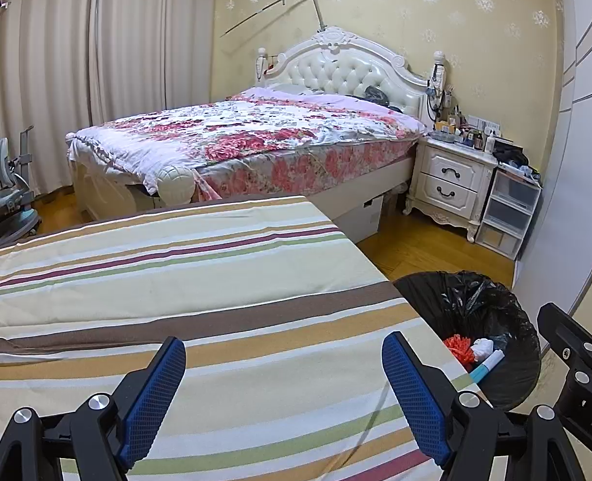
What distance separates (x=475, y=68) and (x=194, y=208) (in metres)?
2.208

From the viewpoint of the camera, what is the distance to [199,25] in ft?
8.314

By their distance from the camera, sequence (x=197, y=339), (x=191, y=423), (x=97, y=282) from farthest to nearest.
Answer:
(x=97, y=282)
(x=197, y=339)
(x=191, y=423)

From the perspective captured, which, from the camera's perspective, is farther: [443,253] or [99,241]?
[443,253]

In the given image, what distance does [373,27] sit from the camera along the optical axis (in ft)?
6.390

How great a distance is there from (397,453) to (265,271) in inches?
8.96

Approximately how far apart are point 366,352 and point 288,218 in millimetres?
249

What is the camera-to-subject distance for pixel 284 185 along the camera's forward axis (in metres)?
0.982

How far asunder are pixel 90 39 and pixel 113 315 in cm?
292.0

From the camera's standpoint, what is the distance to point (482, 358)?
0.376 meters

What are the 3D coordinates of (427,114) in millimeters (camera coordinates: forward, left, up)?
(1913, -967, 941)

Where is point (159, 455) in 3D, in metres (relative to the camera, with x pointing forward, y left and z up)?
(0.144, 0.089, -0.141)

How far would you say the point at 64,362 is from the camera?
19.2cm

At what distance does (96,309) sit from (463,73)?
240.4cm

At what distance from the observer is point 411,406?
0.080 m

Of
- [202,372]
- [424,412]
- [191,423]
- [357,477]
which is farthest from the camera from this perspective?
[202,372]

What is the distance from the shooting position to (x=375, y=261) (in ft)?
4.843

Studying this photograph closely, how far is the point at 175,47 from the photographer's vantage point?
246.3cm

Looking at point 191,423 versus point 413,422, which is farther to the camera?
point 191,423

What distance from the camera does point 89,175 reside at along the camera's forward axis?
143.0cm

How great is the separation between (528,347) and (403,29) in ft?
7.862

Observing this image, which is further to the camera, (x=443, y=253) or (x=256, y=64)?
(x=256, y=64)

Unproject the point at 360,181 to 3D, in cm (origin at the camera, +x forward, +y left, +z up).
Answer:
(138.0, -30.9, 28.2)
